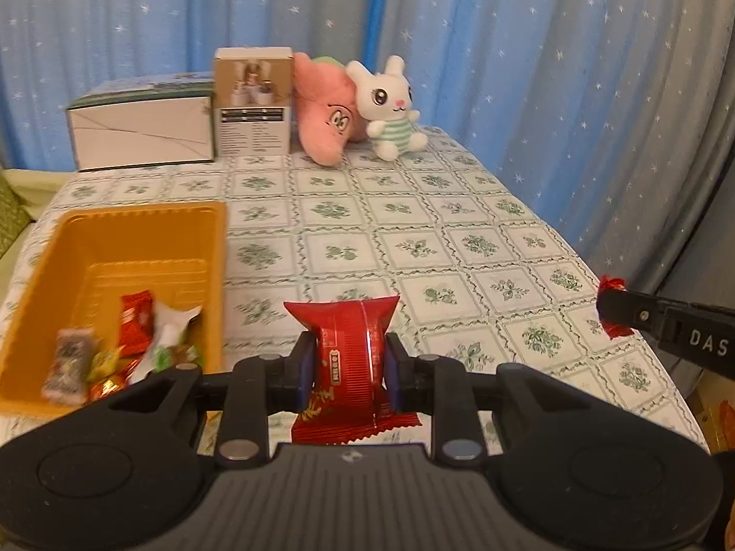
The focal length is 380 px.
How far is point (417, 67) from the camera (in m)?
0.793
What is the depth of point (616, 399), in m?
0.320
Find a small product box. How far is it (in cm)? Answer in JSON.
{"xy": [251, 78], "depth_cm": 57.4}
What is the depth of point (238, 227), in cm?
48.6
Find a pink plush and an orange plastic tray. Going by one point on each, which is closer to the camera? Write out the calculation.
Pink plush: at (328, 115), depth ≈ 64.6 cm
Orange plastic tray: at (101, 255), depth ≈ 39.6 cm
Comparison: 39.6 < 64.6
Answer: orange plastic tray
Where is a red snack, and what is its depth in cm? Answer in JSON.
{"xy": [138, 306], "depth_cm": 32.2}
